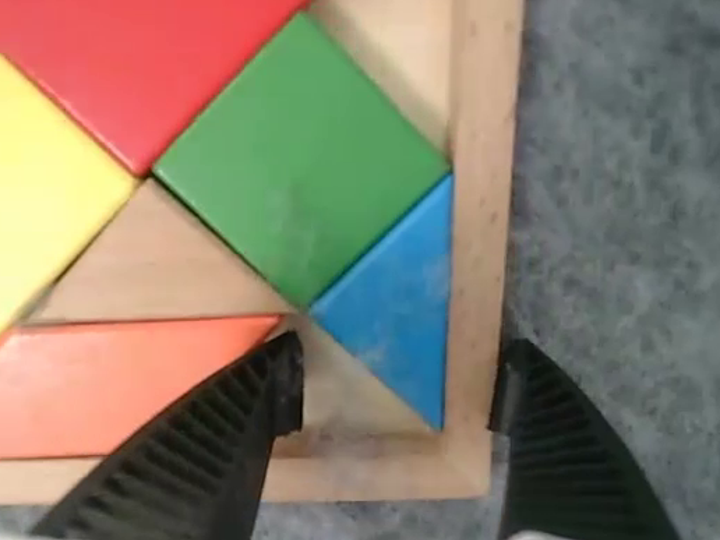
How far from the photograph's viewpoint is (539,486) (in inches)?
3.52

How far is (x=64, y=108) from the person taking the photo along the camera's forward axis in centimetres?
11.0

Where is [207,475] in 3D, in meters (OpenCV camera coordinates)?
(-0.023, 0.030, 0.094)

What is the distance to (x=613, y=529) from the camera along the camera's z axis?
0.081 m

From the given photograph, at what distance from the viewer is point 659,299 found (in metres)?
0.124

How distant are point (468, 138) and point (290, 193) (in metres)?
0.034

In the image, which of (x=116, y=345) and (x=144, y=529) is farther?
(x=116, y=345)

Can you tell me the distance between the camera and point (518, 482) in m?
0.091

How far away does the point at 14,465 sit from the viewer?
0.432 ft

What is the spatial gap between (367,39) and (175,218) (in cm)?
4.9

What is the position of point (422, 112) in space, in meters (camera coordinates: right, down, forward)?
(0.011, -0.029, 0.116)

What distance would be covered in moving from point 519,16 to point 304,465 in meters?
0.094

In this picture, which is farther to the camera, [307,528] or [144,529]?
[307,528]

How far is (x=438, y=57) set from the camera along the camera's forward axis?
0.113 metres

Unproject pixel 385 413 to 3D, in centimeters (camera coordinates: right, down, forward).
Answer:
(0.5, 2.9, 12.9)

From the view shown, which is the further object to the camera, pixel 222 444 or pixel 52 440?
pixel 52 440

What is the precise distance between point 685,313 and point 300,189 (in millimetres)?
77

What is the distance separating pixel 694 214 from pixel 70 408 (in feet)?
0.411

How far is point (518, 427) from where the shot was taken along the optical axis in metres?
0.103

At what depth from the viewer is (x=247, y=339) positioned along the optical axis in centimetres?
12.5

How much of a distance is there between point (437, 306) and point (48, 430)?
8.3 centimetres
